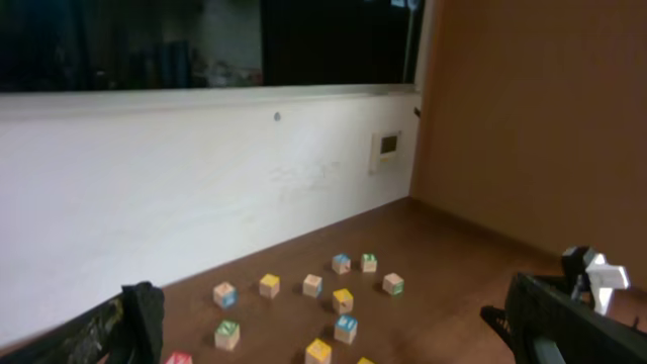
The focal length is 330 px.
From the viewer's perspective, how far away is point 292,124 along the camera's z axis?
2.553ft

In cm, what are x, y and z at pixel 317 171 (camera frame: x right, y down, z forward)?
(-1.6, -3.1, 87.8)

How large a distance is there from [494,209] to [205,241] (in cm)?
84.2

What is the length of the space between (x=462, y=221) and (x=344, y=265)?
506 mm

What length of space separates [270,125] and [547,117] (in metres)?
0.731

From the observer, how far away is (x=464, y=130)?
1.042m

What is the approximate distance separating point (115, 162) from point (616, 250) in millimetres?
1130

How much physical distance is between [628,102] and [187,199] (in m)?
1.005

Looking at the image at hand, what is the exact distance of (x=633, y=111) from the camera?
0.748 meters

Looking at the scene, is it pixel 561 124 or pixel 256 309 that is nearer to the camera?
pixel 256 309

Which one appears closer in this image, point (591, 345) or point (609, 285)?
point (591, 345)

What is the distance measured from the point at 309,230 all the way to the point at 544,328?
2.840 ft

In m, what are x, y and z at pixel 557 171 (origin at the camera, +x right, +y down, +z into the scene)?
(0.627, -0.031, 0.873)

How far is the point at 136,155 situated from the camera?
0.571 m

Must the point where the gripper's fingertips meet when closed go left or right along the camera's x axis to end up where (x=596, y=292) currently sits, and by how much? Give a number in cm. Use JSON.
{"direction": "right", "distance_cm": 29.8}

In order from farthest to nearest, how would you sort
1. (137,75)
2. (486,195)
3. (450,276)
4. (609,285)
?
(486,195)
(450,276)
(137,75)
(609,285)

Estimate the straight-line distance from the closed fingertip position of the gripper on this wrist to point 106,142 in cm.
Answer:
57.3

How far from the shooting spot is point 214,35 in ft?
2.117

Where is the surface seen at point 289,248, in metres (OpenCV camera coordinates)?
(-0.089, 0.168, 0.849)

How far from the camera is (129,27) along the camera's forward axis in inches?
21.70

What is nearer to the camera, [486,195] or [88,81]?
[88,81]

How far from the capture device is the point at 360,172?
0.999 m

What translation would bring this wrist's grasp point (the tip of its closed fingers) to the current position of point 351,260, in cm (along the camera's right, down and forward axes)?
(6.9, 15.8, 72.1)

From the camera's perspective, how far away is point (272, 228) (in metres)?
0.832

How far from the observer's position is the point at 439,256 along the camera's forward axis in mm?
857

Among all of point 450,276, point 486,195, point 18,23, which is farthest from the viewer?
point 486,195

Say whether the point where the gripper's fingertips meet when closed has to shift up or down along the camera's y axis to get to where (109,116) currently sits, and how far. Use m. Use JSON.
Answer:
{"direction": "up", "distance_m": 0.141}
